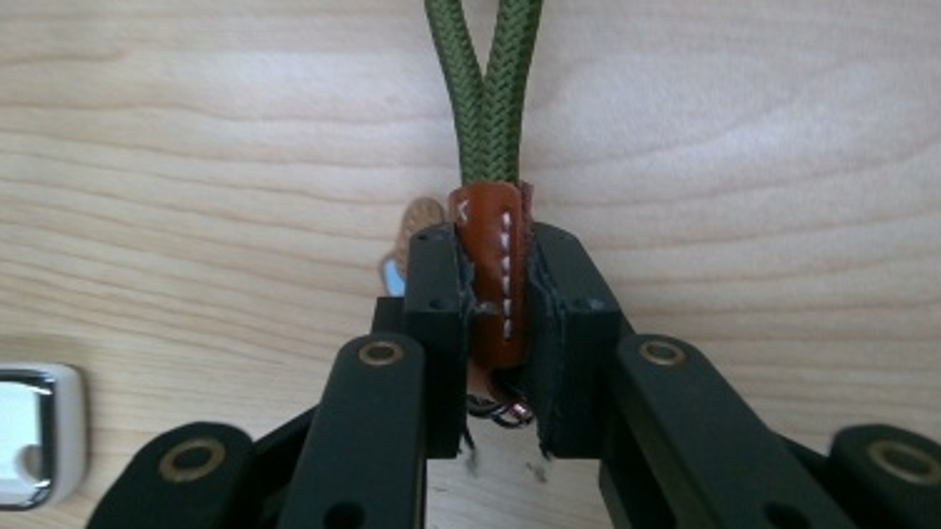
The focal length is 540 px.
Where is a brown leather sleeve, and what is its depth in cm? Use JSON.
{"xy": [487, 203], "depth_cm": 9.0}
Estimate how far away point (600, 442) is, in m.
0.08
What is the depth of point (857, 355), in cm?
11.8
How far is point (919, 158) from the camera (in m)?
0.12
